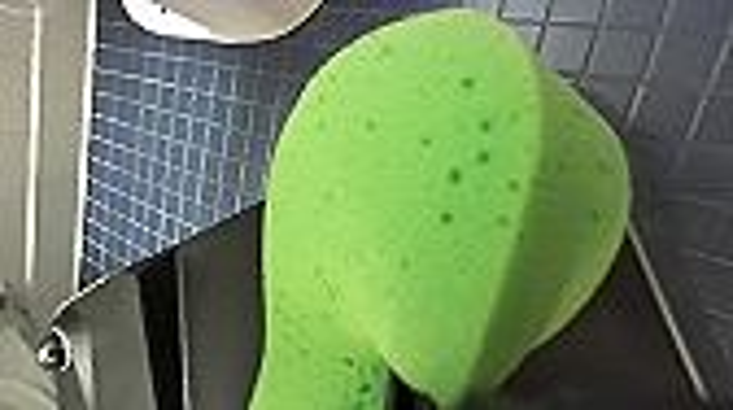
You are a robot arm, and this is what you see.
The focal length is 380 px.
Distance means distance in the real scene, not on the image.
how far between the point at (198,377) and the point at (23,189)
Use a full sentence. The distance from the point at (198,377) to the point at (23,189) is 78.3 cm.
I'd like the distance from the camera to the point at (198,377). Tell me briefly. The point at (198,377) sits 39.1 cm from the camera.
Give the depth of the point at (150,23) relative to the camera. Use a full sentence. From the lens, the point at (150,23) is about 73.7 cm away.
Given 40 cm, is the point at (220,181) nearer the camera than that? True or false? false
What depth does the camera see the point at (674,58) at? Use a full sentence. The point at (674,58) lies at roughly 37.4 cm from the camera.
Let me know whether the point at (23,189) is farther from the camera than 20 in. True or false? true
